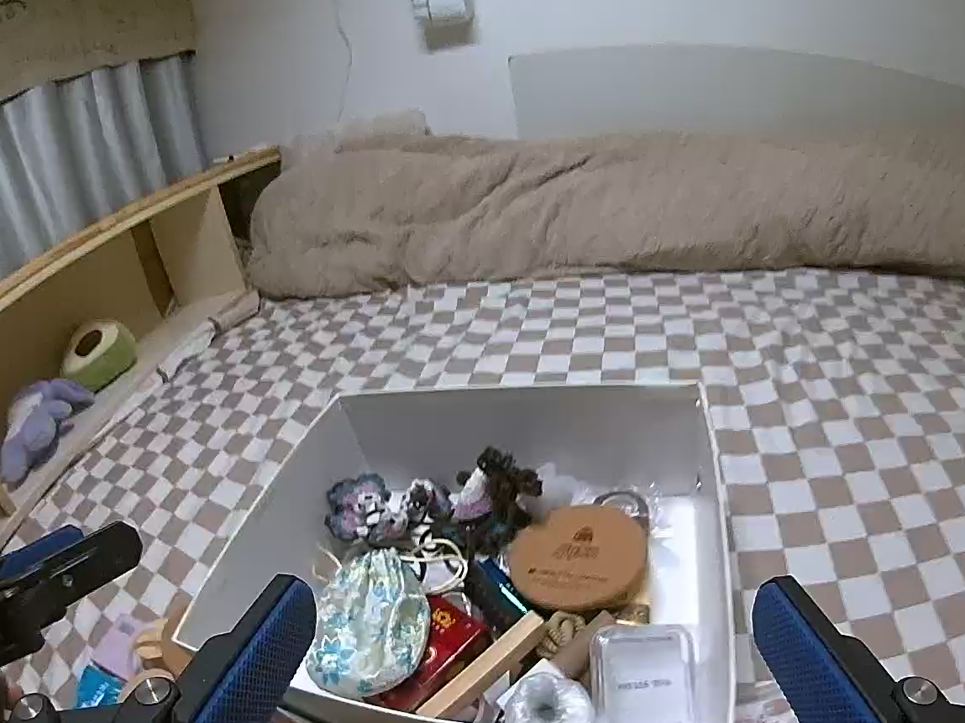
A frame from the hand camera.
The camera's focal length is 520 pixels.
<question>How far is the white open-topped box at (x=604, y=434) from where the picture was taken (inches)? Return JSON.</question>
<answer>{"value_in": 15.8}</answer>
<question>From this photo, how wide is the pale round wooden disc at (x=580, y=559) (inches)? Return JSON.</question>
<answer>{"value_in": 3.7}</answer>
<question>What's the range from the camera to the pale round wooden disc at (x=580, y=559) (inches)? Return JSON.</question>
<answer>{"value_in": 13.3}</answer>
<question>The pale round wooden disc at (x=580, y=559) from the white open-topped box at (x=604, y=434), distance (inches)? Return JSON.</question>
<answer>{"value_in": 4.2}</answer>
